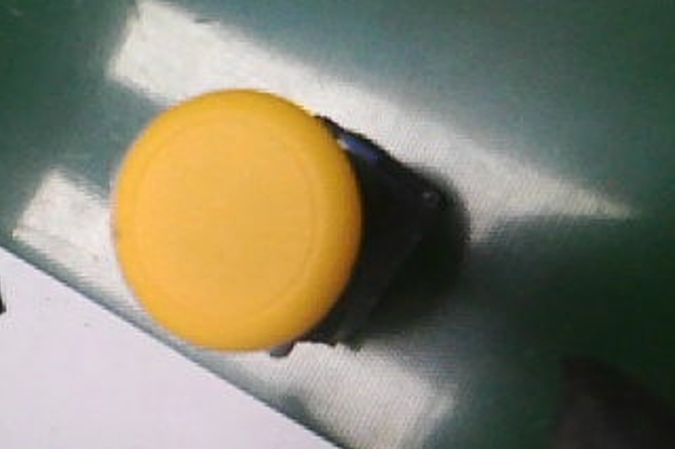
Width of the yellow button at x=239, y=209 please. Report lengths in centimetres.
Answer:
3.6
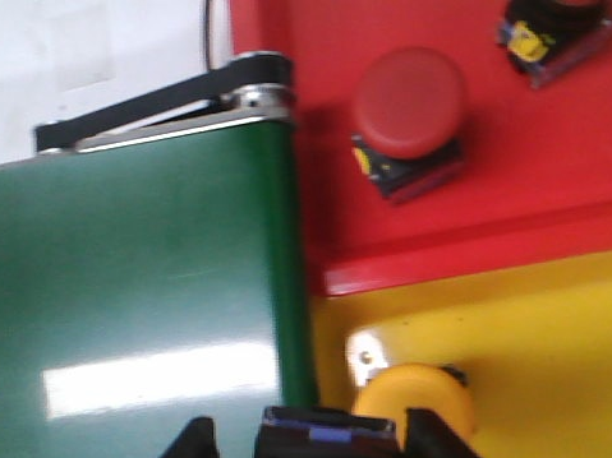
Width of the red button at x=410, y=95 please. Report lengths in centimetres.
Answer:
3.6
